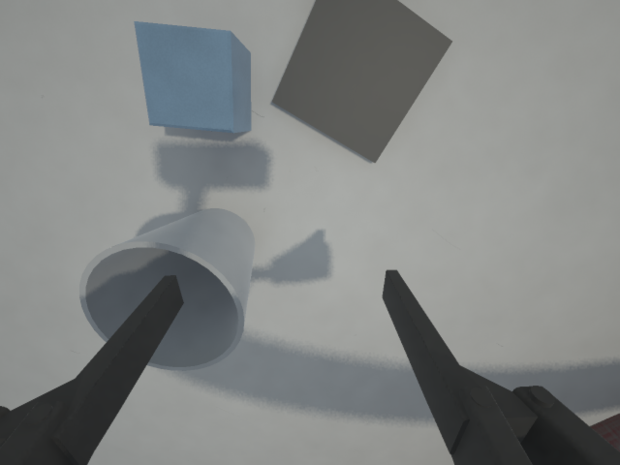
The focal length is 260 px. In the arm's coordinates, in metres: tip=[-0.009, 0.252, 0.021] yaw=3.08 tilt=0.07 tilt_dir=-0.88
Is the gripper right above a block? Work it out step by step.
Block: at (195, 77)
Going straight down, the gripper lands at: (295, 218)
Gap right in the picture ~ -0.044 m
Gap up in the picture ~ 0.089 m
Picture right, in the arm's axes = (cos(yaw), sin(yaw)) = (cos(3.08), sin(3.08)) = (-0.998, 0.062)
Picture up, in the arm's axes = (-sin(yaw), cos(yaw)) = (-0.062, -0.998)
Move = gap right * picture right + gap up * picture up = -0.044 * (-0.998, 0.062) + 0.089 * (-0.062, -0.998) = (0.038, -0.092) m
Goal = tip + move = (-0.009, 0.252) + (0.038, -0.092) = (0.029, 0.160) m
Distance to move = sqrt(0.038**2 + (-0.092)**2) = 0.100 m
Lined up (within 0.02 m)? 0.100 >= 0.02, so no
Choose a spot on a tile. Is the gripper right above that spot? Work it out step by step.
Tile: at (359, 70)
Going straight down, the gripper lands at: (295, 218)
Gap right in the picture ~ 0.043 m
Gap up in the picture ~ 0.098 m
Picture right, in the arm's axes = (cos(yaw), sin(yaw)) = (cos(3.08), sin(3.08)) = (-0.998, 0.062)
Picture up, in the arm's axes = (-sin(yaw), cos(yaw)) = (-0.062, -0.998)
Move = gap right * picture right + gap up * picture up = 0.043 * (-0.998, 0.062) + 0.098 * (-0.062, -0.998) = (-0.049, -0.095) m
Goal = tip + move = (-0.009, 0.252) + (-0.049, -0.095) = (-0.058, 0.157) m
Distance to move = sqrt((-0.049)**2 + (-0.095)**2) = 0.107 m
Lined up (within 0.02 m)? 0.107 >= 0.02, so no
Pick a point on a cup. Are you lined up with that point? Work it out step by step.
Cup: at (201, 290)
Going straight down, the gripper lands at: (295, 218)
Gap right in the picture ~ -0.072 m
Gap up in the picture ~ -0.049 m
Picture right, in the arm's axes = (cos(yaw), sin(yaw)) = (cos(3.08), sin(3.08)) = (-0.998, 0.062)
Picture up, in the arm's axes = (-sin(yaw), cos(yaw)) = (-0.062, -0.998)
Move = gap right * picture right + gap up * picture up = -0.072 * (-0.998, 0.062) + (-0.049) * (-0.062, -0.998) = (0.075, 0.044) m
Goal = tip + move = (-0.009, 0.252) + (0.075, 0.044) = (0.066, 0.296) m
Distance to move = sqrt(0.075**2 + 0.044**2) = 0.087 m
Lined up (within 0.02 m)? 0.087 >= 0.02, so no
